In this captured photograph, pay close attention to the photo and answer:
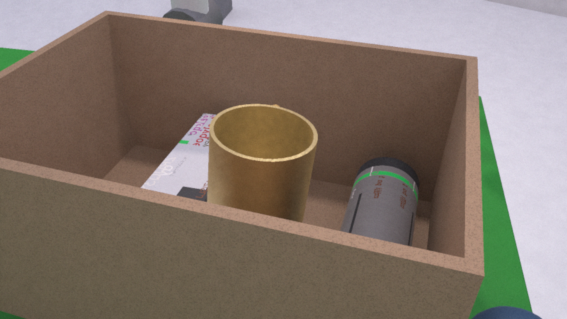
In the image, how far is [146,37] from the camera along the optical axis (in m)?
0.52

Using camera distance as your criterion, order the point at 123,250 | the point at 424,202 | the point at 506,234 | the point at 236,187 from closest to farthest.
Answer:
the point at 123,250 < the point at 236,187 < the point at 506,234 < the point at 424,202

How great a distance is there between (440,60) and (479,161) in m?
0.16

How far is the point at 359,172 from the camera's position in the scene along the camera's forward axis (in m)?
0.50

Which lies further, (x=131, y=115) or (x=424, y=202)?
(x=131, y=115)

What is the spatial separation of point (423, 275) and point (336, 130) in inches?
11.07

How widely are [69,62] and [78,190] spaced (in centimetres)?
22.8

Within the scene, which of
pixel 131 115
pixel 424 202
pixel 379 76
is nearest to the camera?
pixel 379 76

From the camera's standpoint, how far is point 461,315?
0.26 m

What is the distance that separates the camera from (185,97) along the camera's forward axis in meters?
0.55

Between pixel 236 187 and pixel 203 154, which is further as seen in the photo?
pixel 203 154

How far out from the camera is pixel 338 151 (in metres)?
0.53

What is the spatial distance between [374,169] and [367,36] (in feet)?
7.83

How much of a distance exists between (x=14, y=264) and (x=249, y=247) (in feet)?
0.67

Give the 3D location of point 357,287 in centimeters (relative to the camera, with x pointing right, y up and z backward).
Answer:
(4.0, -7.0, -26.7)

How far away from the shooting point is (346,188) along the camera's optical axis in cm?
54.8

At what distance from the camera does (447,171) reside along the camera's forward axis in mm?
418

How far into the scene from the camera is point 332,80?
0.48 m

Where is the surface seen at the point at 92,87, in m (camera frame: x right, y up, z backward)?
(-0.200, 0.075, -0.511)

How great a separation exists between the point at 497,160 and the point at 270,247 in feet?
5.65

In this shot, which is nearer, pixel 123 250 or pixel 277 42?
pixel 123 250

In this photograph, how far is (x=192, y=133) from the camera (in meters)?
0.50

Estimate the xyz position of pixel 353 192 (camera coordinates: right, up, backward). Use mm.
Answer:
(67, -32, -469)
